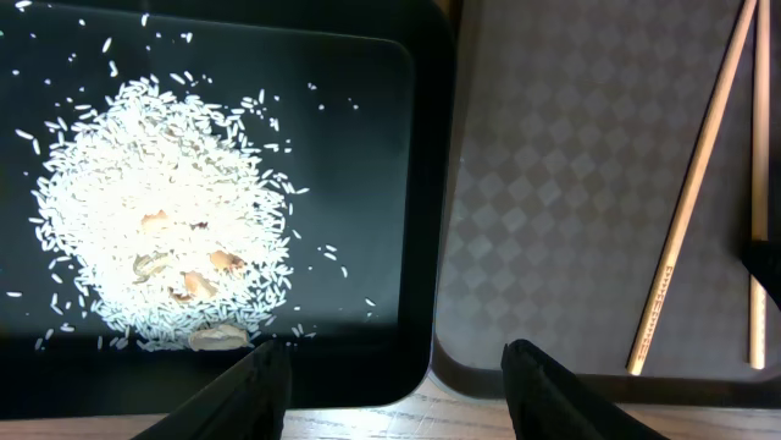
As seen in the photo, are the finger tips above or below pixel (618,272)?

Below.

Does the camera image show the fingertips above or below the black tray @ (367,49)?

Below.

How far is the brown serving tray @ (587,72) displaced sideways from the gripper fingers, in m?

Right by 0.107 m.

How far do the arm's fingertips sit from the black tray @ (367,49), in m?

0.155 m.

